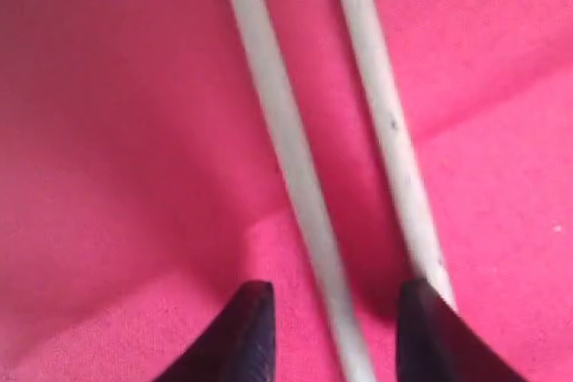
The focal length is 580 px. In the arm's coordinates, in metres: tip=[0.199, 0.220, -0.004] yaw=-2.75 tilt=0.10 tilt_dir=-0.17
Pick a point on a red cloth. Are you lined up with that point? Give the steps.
Red cloth: pixel (548, 25)
Where the gripper would land: (334, 305)
Error right in the image ≈ 0.038 m
Error up in the image ≈ 0.059 m
Image right, in the arm's axes = (cos(yaw), sin(yaw)) = (cos(-2.75), sin(-2.75)) = (-0.924, -0.382)
Image up, in the arm's axes = (-sin(yaw), cos(yaw)) = (0.382, -0.924)
Move = error right · image right + error up · image up = 0.038 · (-0.924, -0.382) + 0.059 · (0.382, -0.924) = (-0.013, -0.069) m
New position = tip + move = (0.199, 0.220) + (-0.013, -0.069) = (0.186, 0.151) m
Distance to move = √((-0.013)² + (-0.069)²) = 0.070 m
Lined up (within 0.02 m)? 0.070 ≥ 0.02, so no
